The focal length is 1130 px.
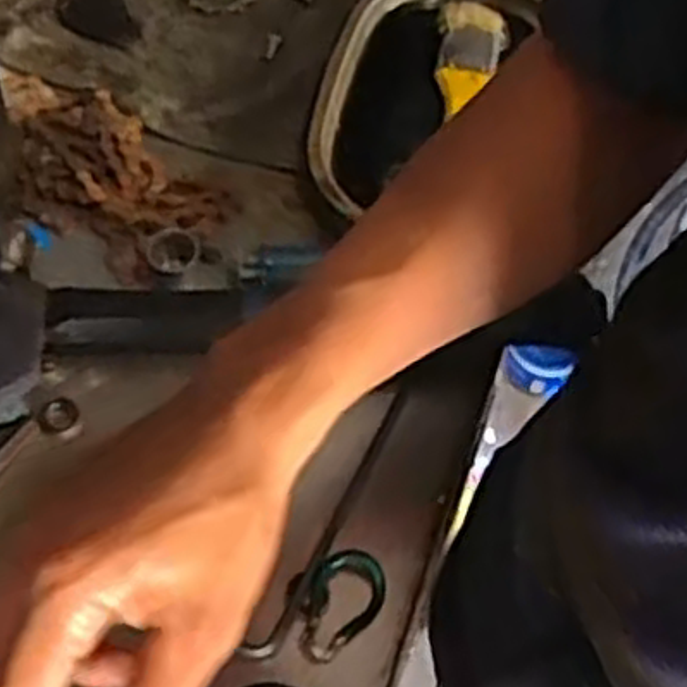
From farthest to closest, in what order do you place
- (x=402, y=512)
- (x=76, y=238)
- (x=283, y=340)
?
(x=76, y=238)
(x=402, y=512)
(x=283, y=340)

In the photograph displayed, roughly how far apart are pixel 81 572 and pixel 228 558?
4.8 centimetres

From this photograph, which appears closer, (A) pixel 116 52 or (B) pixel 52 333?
(B) pixel 52 333

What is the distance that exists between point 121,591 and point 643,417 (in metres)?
0.185

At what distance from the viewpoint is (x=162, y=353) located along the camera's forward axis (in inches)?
24.28

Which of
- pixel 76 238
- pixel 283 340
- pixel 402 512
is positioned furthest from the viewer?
pixel 76 238

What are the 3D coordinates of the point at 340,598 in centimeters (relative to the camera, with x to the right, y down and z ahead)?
(-0.2, 12.3, 55.5)

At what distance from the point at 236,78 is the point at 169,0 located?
0.261 feet

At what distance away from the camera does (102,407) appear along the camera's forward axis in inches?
23.80

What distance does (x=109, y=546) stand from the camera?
0.369 m

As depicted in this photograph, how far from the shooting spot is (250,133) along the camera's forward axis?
2.284 ft

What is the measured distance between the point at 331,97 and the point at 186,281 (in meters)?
0.158

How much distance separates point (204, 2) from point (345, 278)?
1.263ft

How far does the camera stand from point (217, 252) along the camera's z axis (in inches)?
25.65

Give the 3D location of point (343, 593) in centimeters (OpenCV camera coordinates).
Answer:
(0.0, 12.1, 55.6)

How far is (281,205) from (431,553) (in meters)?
0.225

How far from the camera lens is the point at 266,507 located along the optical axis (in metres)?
0.392

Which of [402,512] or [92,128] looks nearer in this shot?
[402,512]

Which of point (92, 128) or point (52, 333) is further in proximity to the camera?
point (92, 128)

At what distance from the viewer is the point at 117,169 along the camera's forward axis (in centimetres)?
66.6

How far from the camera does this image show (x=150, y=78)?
0.700 m

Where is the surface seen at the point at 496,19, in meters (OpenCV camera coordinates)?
(0.097, -0.206, 0.710)

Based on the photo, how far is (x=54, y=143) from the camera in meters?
0.670
